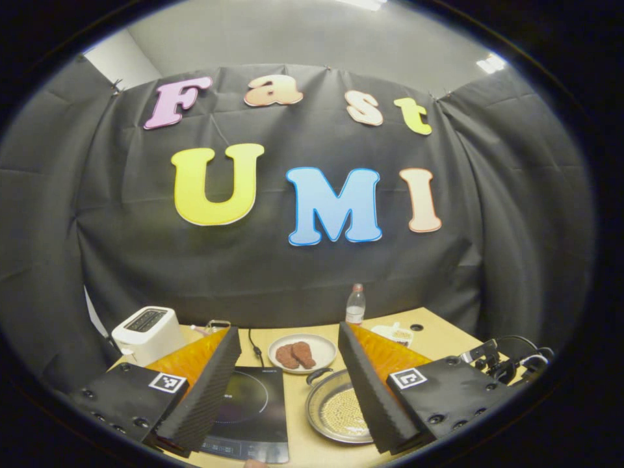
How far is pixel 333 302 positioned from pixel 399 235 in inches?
15.44

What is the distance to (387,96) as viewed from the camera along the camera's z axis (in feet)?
2.716

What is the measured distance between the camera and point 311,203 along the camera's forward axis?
72.3cm

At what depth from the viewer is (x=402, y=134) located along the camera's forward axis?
32.02 inches

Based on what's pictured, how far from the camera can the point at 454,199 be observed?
819 millimetres

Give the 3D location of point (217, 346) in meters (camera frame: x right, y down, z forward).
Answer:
(-0.058, 0.082, 0.105)

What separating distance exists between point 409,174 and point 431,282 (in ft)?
1.758

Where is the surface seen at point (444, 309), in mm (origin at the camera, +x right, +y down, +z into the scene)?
(685, 418, 821)

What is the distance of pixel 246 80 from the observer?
69.7 cm

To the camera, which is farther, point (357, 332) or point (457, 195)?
point (457, 195)

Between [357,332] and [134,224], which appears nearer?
[357,332]

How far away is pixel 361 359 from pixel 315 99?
3.293 ft

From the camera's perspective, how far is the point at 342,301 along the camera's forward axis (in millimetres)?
766

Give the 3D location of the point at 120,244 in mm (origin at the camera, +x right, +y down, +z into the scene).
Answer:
(-728, 44, 544)

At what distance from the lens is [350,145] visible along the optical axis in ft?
2.504

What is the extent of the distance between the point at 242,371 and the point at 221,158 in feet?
2.544

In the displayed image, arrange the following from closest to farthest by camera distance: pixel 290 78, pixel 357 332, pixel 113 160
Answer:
pixel 357 332 → pixel 113 160 → pixel 290 78

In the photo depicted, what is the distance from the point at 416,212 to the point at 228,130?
83.5 cm

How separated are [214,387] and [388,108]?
1.195 metres

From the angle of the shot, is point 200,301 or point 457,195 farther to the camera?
point 457,195

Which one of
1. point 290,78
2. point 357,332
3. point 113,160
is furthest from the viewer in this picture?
point 290,78

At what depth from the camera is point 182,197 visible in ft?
2.000

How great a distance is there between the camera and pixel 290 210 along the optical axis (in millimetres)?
717
